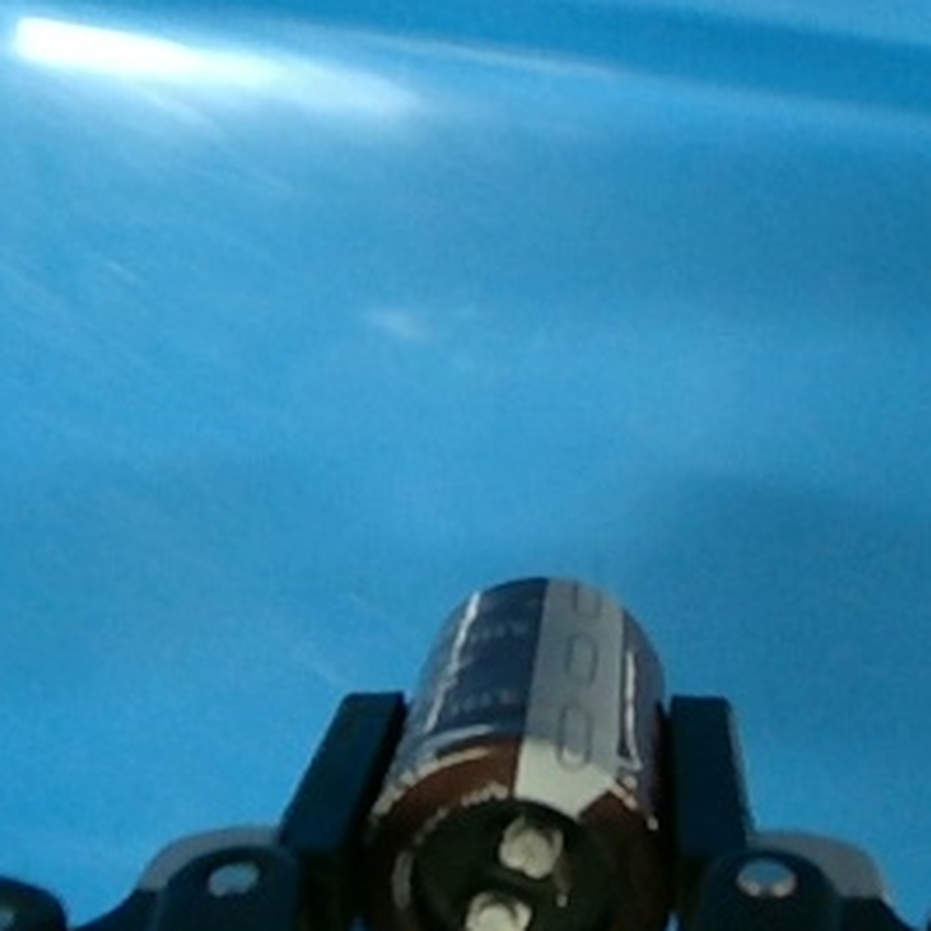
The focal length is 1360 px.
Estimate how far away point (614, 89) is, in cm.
23.4
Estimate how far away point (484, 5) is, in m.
0.216
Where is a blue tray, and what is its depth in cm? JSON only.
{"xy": [89, 271], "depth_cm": 23.7}
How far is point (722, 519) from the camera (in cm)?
24.6
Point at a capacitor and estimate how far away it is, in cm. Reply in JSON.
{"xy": [516, 855], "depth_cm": 12.9}
